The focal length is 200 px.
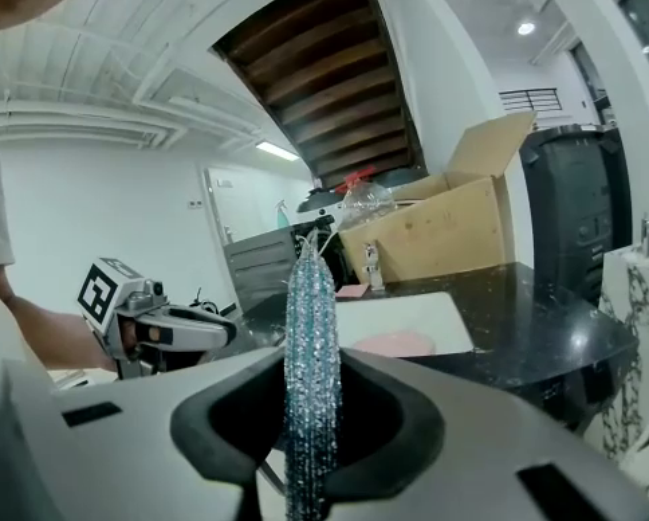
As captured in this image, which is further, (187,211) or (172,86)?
(187,211)

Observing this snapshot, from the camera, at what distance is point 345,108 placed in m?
1.76

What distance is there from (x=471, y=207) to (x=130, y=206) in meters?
2.64

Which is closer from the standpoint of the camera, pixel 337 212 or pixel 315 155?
pixel 337 212

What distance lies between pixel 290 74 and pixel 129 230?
2152 mm

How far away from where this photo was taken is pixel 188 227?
2140mm

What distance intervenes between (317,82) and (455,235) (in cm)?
180.8

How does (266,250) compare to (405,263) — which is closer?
(405,263)

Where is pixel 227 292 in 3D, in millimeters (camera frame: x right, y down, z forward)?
(-1301, 433, 2542)

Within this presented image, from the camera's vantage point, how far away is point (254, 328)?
1.984 ft

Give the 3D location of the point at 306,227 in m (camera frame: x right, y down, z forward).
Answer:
(-0.099, -0.180, 1.096)

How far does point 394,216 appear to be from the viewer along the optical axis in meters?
0.64

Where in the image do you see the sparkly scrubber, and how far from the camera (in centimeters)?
(310,314), 8.4 centimeters

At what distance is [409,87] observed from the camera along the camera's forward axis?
1627mm

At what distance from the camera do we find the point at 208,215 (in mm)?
2418

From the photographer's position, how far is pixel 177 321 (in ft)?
0.62

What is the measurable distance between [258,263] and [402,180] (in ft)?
4.10

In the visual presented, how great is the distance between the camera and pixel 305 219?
67.98 inches
